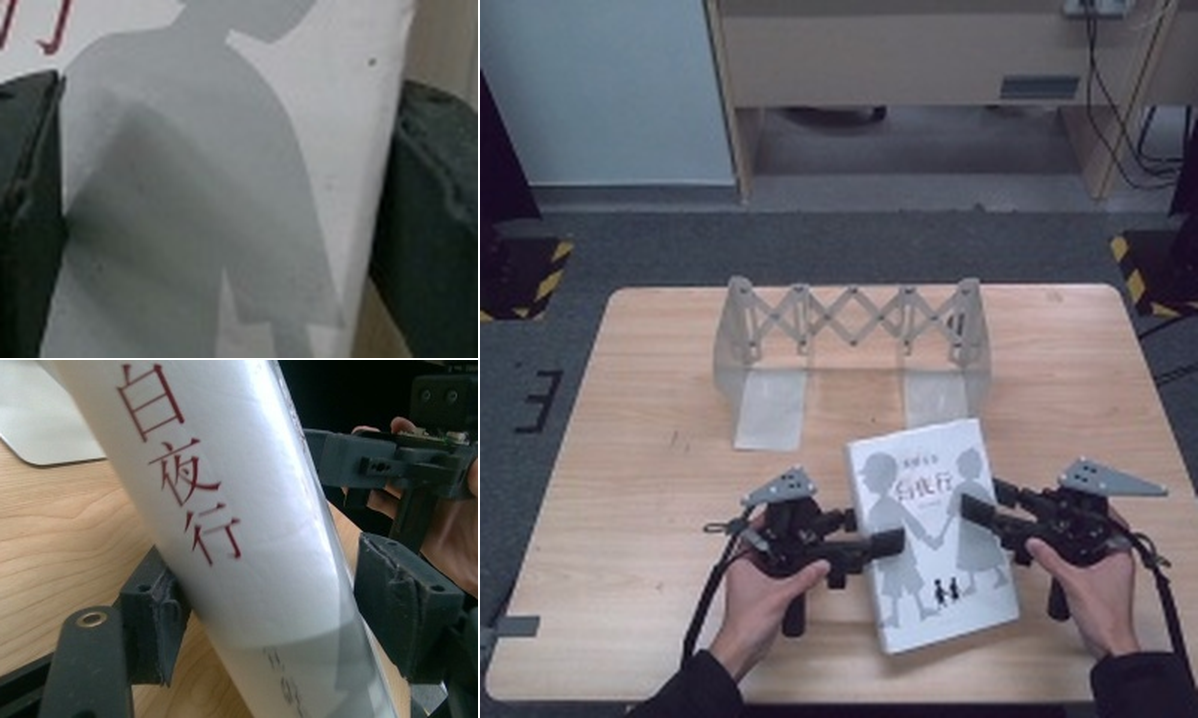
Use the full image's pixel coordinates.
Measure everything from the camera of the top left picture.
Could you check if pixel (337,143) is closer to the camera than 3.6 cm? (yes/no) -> No.
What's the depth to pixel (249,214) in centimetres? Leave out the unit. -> 9.1
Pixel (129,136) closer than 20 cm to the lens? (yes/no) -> Yes.
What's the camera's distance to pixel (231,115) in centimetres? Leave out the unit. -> 9.4
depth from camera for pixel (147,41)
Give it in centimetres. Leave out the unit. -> 10.0
